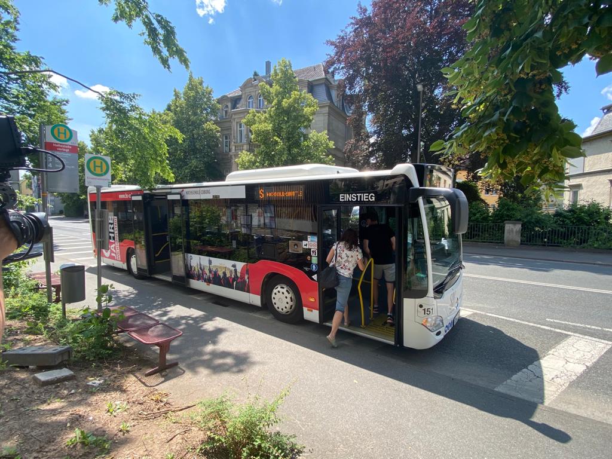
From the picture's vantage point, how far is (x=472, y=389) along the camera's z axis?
384cm

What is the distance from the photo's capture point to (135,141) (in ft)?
28.3

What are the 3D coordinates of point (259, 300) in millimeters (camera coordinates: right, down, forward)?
(-939, 1447, 6465)

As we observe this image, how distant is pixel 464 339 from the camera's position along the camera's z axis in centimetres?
526

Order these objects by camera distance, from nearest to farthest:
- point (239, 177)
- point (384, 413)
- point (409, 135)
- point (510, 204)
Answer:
point (384, 413), point (239, 177), point (510, 204), point (409, 135)

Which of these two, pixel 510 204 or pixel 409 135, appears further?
pixel 409 135

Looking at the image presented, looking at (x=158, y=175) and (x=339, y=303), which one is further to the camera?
(x=158, y=175)

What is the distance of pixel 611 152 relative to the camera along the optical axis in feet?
86.4

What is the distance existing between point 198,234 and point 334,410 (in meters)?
5.41

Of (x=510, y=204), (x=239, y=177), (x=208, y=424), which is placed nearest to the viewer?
(x=208, y=424)

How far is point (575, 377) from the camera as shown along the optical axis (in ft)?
13.5

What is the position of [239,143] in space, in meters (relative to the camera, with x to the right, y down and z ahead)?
(-7.96, -10.31, 38.09)

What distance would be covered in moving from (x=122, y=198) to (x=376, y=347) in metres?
8.80

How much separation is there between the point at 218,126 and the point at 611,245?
129 feet

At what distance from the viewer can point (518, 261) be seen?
42.3ft

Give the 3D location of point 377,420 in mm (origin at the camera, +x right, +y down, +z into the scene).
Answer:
(736, 1967, 3285)

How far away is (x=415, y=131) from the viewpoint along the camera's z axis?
834 inches

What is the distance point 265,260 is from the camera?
628cm

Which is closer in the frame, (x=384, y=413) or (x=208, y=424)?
(x=208, y=424)

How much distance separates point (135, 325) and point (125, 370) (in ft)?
2.14

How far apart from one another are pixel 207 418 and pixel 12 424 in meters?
1.80

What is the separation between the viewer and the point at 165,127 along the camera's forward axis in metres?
9.50

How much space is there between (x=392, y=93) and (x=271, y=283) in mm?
18768
